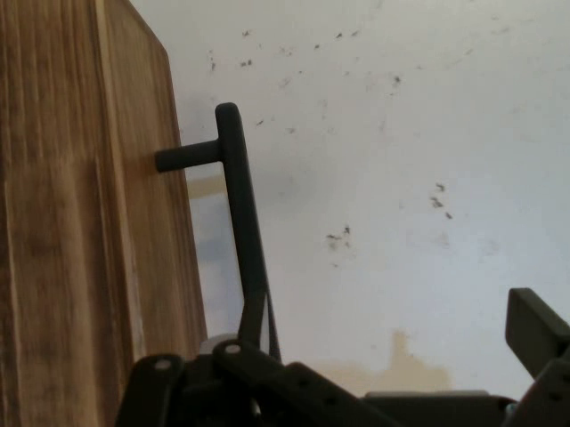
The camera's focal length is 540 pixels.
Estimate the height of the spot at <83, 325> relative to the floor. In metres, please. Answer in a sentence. Relative to the floor, the height of the spot at <83, 325> is 0.138 m.
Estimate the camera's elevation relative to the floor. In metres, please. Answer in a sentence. The lens's height over the floor is 0.371 m.
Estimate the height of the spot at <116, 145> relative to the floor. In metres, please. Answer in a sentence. Measured up from the floor, the spot at <116, 145> is at 0.122 m.
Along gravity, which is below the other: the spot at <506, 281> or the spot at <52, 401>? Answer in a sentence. The one that's lower is the spot at <506, 281>.
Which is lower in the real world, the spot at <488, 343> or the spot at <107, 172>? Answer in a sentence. The one that's lower is the spot at <488, 343>.
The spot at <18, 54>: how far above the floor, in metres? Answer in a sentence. Relative to the floor, the height of the spot at <18, 54> is 0.141 m.
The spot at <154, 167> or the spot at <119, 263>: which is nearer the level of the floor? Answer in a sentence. Of the spot at <154, 167> and the spot at <119, 263>, the spot at <154, 167> is lower.
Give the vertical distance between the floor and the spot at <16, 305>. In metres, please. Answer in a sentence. Relative to the floor, the height of the spot at <16, 305> is 0.139 m.
